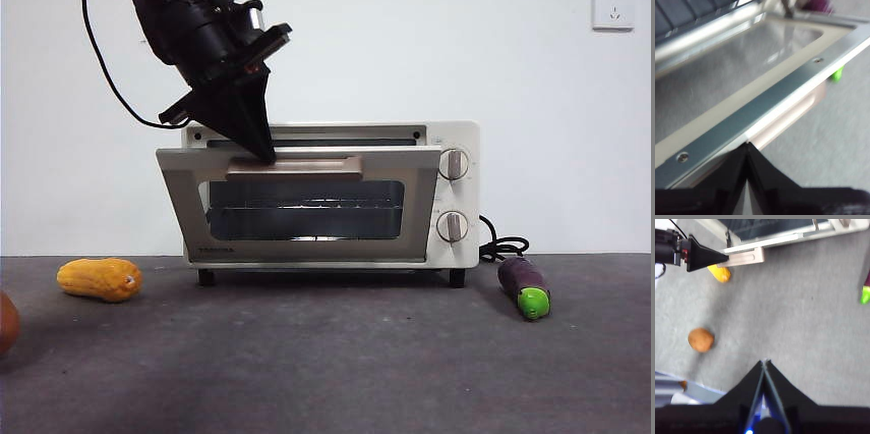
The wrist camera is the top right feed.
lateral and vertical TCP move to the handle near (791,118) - right 38 mm and up 1 mm
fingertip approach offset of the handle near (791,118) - 55 mm
